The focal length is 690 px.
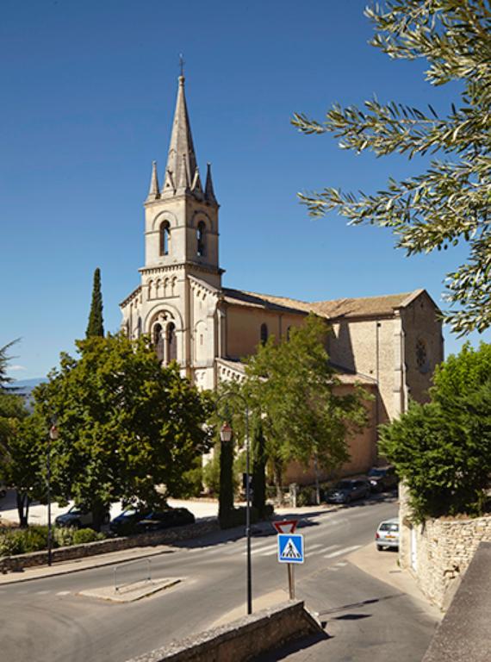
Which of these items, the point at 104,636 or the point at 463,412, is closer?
the point at 104,636

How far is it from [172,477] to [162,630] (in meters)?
13.7

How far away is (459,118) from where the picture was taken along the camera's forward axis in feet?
28.4

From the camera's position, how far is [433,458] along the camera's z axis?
2039 cm

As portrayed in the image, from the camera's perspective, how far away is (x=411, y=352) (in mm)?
53875

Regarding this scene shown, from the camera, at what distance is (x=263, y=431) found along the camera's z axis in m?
39.4

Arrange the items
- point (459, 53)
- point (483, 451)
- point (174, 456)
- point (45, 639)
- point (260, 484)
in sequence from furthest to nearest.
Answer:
point (260, 484)
point (174, 456)
point (483, 451)
point (45, 639)
point (459, 53)

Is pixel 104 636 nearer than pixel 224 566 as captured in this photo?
Yes

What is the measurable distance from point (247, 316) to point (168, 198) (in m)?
10.2

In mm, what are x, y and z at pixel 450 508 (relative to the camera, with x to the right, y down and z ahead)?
(6044, 5255, 20297)

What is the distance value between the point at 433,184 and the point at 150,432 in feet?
78.8

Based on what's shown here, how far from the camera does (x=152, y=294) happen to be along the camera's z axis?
165 feet

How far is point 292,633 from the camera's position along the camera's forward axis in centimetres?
1511

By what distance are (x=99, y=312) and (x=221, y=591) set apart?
3316 centimetres

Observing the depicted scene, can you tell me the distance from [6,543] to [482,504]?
694 inches

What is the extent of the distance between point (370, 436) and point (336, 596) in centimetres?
3272

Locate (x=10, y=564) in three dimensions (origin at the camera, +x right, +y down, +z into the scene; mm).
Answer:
(-8707, 8643, 25484)

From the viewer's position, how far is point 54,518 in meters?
38.3

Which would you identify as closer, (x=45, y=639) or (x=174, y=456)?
(x=45, y=639)

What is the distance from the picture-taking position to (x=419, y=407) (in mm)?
22125

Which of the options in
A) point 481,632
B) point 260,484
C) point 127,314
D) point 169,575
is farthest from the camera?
point 127,314

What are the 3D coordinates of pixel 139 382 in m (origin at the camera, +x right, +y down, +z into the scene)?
(-4.86, 2.36, 31.64)

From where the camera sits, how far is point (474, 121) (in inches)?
333
